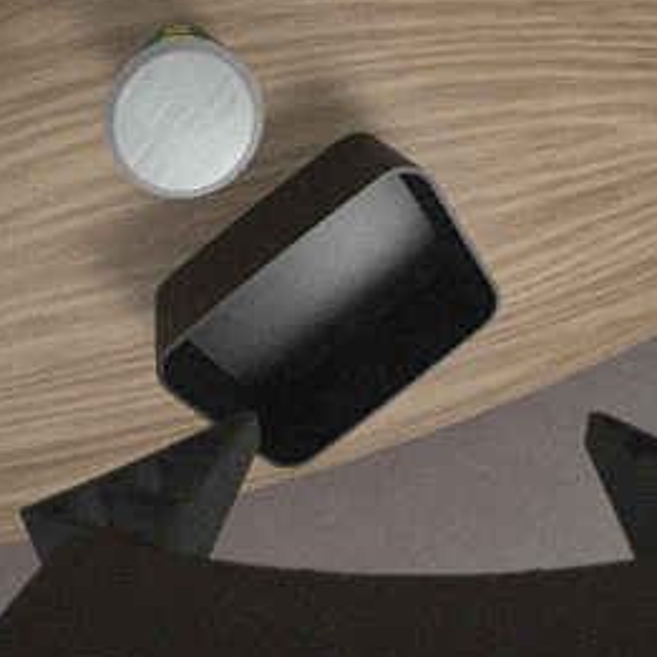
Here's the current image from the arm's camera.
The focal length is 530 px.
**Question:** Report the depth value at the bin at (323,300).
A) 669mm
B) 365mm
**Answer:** B) 365mm

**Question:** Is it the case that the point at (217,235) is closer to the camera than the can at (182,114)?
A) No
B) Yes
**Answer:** A) No

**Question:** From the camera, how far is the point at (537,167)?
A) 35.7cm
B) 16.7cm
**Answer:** A) 35.7cm

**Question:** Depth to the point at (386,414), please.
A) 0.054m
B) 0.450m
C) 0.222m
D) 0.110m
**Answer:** B) 0.450m

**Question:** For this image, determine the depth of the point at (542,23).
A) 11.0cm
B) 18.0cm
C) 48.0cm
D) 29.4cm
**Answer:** D) 29.4cm

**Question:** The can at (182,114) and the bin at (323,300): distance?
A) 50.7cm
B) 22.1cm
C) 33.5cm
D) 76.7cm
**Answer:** B) 22.1cm

